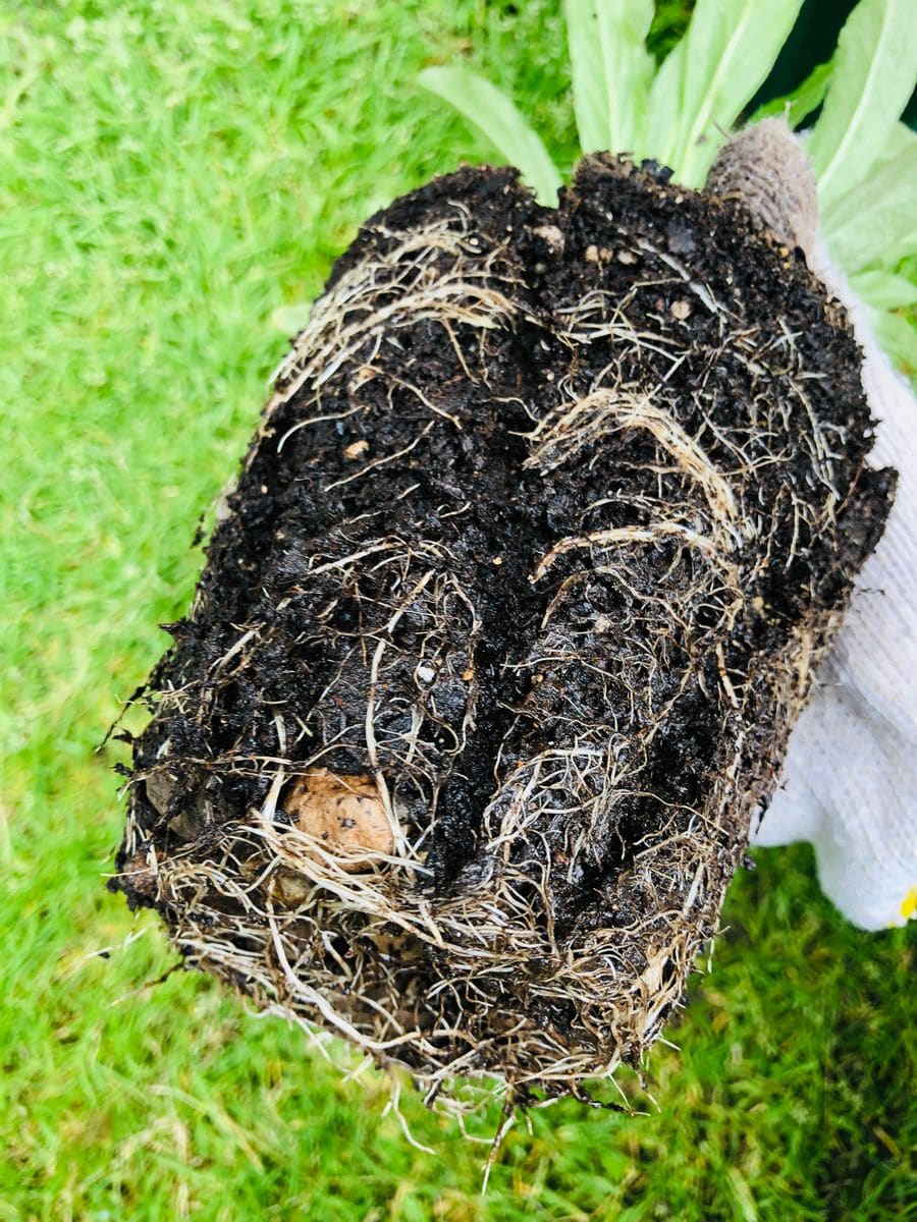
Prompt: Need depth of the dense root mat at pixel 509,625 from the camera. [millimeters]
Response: 200 millimeters

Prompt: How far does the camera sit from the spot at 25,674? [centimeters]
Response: 29.6 centimeters

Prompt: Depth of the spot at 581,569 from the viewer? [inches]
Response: 7.9 inches

